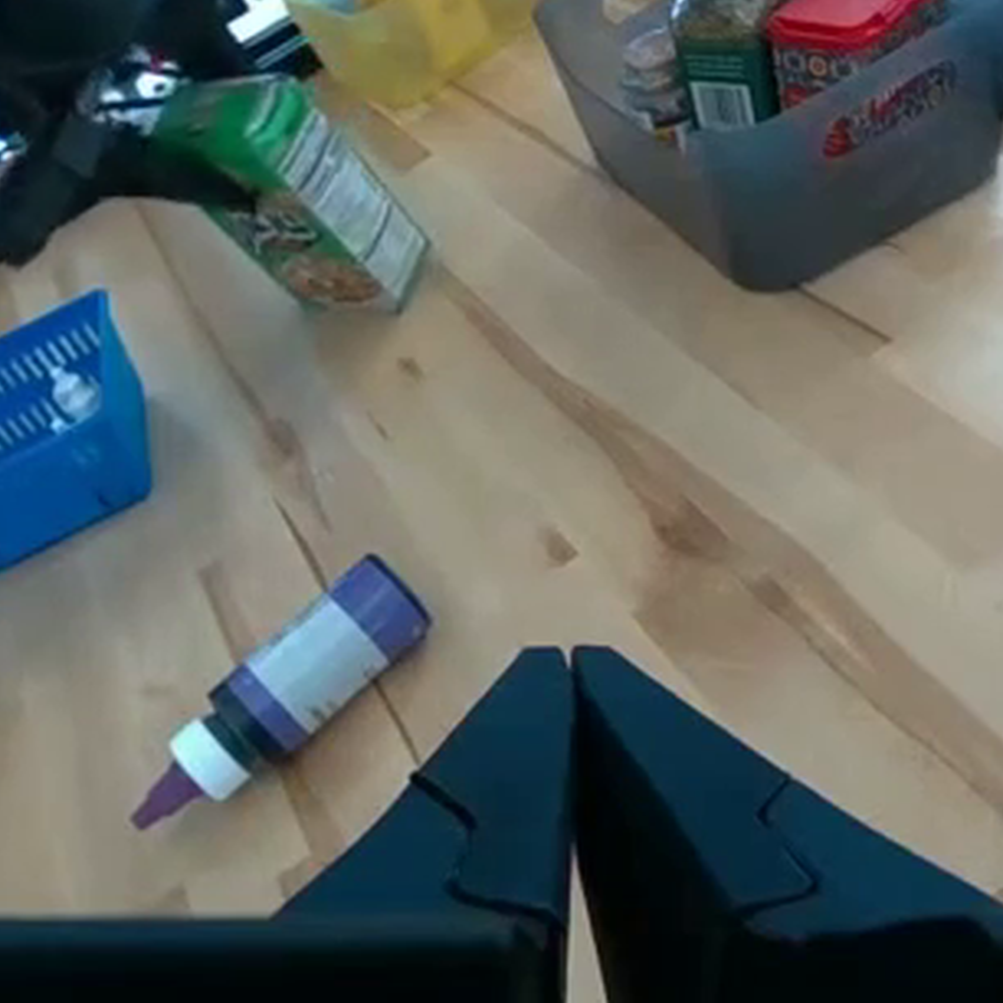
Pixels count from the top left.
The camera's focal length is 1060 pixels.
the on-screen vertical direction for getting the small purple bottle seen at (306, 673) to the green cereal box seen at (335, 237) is up
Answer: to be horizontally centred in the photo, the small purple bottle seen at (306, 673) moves right.
